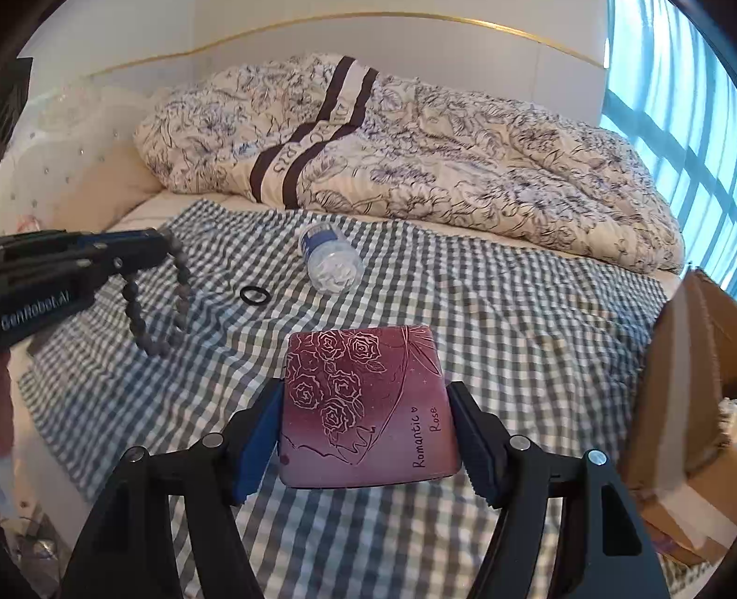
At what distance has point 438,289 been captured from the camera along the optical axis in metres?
0.36

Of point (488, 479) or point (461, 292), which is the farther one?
point (461, 292)

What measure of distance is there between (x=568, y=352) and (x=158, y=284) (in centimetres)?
55.6

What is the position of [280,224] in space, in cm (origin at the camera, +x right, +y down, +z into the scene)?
(-15.3, -13.1, 47.6)

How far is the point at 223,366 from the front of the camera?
0.26 m

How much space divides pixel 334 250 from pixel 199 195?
20.95 inches

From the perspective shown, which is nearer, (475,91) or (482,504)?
(482,504)

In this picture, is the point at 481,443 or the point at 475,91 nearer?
the point at 481,443

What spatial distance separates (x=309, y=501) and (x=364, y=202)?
45.7 cm

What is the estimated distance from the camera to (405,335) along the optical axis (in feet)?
0.40

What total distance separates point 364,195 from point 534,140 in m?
0.49

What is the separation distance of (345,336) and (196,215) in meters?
0.56

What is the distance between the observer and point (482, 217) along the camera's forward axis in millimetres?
452

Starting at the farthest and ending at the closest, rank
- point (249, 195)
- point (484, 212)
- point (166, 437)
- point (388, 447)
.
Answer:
point (249, 195) → point (484, 212) → point (166, 437) → point (388, 447)

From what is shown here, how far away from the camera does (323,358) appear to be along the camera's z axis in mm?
116

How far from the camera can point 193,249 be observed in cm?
41.3

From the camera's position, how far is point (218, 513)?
0.05m

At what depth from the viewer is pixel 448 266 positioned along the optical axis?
391mm

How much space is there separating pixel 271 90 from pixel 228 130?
0.18m

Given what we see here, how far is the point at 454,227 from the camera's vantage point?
48.6 centimetres

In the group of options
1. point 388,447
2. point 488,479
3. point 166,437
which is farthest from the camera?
point 166,437

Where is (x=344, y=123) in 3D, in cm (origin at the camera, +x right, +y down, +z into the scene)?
(-6.4, -47.1, 66.7)

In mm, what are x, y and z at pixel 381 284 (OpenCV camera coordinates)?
(16, -19, 362)
